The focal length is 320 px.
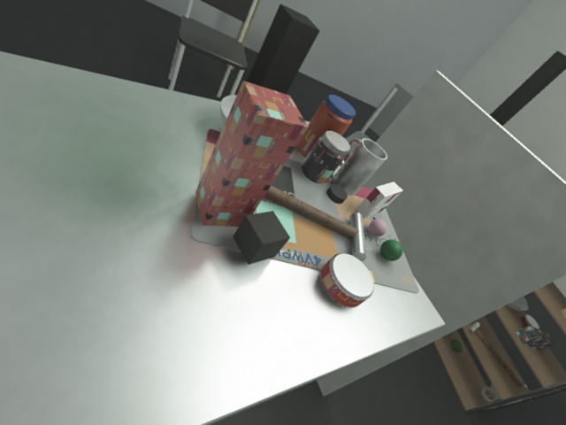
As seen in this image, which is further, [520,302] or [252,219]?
[520,302]

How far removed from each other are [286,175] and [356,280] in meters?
0.27

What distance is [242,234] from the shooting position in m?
0.46

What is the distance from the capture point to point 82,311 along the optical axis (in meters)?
0.33

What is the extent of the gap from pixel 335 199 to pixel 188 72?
94.45 inches

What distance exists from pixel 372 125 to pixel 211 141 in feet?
5.97

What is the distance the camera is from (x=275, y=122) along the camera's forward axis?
0.36 meters

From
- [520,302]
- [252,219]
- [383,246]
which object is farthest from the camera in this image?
[520,302]

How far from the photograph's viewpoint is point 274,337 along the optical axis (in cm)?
40.9

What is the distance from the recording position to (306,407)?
1269mm

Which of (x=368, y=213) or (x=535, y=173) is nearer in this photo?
(x=368, y=213)

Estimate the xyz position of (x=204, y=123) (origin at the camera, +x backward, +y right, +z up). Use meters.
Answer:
(-0.648, -0.161, 0.183)

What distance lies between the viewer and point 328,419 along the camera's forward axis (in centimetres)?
128.1

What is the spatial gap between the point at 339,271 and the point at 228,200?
203 mm

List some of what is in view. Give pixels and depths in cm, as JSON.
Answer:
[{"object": "block", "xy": [260, 236], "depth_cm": 43.6}, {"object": "jar", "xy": [325, 157], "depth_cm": 64.5}, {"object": "can", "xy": [347, 280], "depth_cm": 48.7}, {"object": "hammer", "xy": [325, 220], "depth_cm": 58.8}]

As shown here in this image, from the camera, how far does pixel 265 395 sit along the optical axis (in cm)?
35.7

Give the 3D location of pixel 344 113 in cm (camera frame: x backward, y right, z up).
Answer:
(-67.1, 13.1, 21.0)

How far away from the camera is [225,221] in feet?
1.57
